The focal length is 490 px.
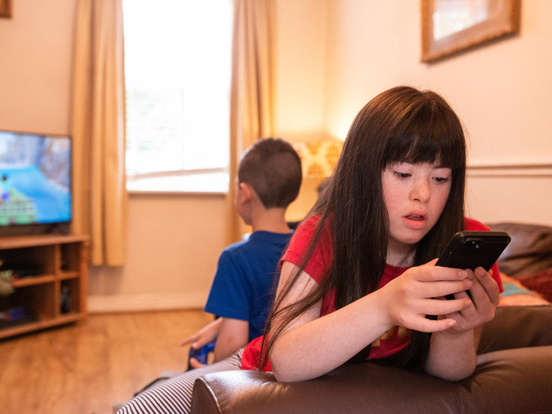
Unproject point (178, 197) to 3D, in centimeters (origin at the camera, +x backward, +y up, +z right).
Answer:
(-370, 7, -74)

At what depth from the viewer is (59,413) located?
1.97 meters

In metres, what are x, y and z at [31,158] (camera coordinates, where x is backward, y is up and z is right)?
(-3.03, 0.30, -1.52)

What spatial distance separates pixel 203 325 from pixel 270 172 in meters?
2.08

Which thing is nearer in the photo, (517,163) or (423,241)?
(423,241)

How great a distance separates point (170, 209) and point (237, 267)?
2.54 m

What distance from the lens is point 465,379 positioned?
674 millimetres

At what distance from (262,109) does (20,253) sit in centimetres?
198

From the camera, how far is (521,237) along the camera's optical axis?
1665 mm

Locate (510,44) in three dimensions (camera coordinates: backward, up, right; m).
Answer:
(-2.07, 0.69, 1.00)

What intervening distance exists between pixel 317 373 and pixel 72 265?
116 inches

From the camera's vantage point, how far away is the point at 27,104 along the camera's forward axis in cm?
328

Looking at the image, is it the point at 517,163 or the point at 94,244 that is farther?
the point at 94,244

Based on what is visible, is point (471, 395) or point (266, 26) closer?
point (471, 395)

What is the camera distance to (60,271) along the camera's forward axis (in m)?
3.11

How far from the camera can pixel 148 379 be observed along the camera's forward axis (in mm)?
2352

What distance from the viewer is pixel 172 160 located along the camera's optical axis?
150 inches

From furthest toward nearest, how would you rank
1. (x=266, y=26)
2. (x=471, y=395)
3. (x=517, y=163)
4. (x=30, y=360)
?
1. (x=266, y=26)
2. (x=30, y=360)
3. (x=517, y=163)
4. (x=471, y=395)

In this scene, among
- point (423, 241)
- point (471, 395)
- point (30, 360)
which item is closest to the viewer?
point (471, 395)

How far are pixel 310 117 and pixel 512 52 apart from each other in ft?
6.93

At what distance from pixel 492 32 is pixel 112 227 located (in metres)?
2.63

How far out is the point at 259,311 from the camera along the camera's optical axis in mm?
1287

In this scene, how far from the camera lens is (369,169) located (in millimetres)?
762
